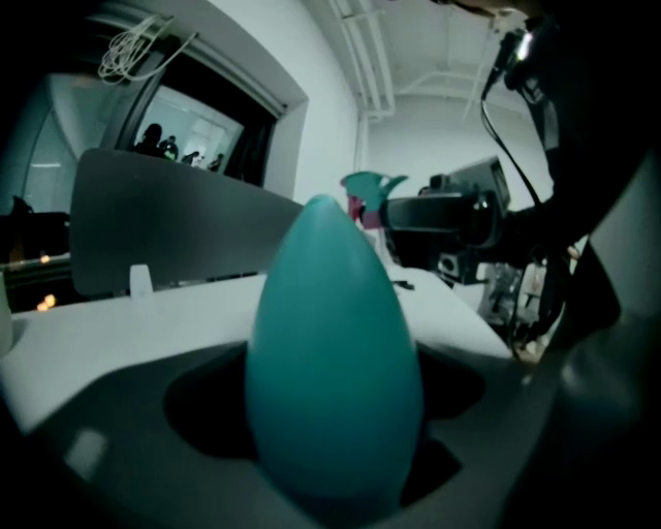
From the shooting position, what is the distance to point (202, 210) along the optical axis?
25.9 centimetres

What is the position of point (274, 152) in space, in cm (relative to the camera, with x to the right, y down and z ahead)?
(-35.4, -69.4, 79.1)

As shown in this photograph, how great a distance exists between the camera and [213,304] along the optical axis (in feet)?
0.733

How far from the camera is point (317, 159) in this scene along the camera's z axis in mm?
903

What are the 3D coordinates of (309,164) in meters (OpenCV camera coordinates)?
(-0.138, -0.611, 0.835)

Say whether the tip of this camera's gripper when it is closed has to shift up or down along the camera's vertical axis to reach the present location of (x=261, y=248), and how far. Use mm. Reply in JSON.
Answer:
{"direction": "up", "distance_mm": 104}

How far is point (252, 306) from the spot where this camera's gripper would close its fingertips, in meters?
0.200

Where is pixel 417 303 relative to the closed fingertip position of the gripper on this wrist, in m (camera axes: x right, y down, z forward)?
(0.200, 0.038, 0.234)

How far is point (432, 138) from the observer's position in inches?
57.57

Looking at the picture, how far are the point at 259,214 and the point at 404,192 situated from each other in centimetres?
190.9

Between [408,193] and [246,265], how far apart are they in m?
1.993

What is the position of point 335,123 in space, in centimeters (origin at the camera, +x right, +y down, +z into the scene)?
(2.4, -120.3, 103.7)

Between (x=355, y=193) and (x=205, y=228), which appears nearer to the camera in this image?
(x=355, y=193)

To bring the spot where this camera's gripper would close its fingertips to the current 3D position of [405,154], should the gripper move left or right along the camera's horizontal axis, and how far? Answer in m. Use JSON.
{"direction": "right", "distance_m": 0.940}

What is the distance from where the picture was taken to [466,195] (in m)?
0.108

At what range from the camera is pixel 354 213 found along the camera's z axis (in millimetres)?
149

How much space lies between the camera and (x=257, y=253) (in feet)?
1.368

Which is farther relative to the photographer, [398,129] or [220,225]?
[398,129]

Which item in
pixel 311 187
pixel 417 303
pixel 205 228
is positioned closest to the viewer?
pixel 205 228

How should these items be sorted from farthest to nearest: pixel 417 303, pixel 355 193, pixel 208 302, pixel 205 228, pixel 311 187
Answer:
pixel 311 187 → pixel 417 303 → pixel 205 228 → pixel 208 302 → pixel 355 193

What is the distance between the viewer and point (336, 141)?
1118 millimetres

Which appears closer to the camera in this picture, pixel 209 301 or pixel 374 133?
pixel 209 301

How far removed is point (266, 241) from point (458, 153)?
2379mm

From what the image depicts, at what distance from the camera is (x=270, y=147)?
797 millimetres

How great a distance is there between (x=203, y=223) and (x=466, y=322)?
1.885 feet

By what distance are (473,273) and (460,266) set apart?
0.093 feet

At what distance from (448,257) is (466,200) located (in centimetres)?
6.6
